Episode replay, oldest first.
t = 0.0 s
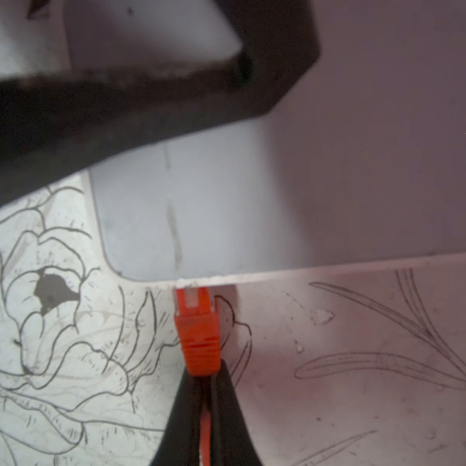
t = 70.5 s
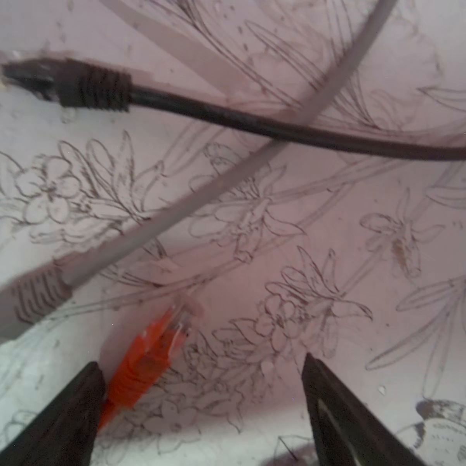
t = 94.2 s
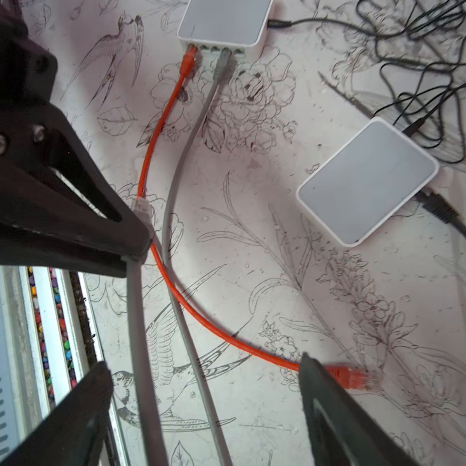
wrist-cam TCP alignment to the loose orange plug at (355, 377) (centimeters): right 12.4 / down 10.9
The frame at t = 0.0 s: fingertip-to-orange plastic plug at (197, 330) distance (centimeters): 2.7
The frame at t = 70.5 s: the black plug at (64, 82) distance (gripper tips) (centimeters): 10.3
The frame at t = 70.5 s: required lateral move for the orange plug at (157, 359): left
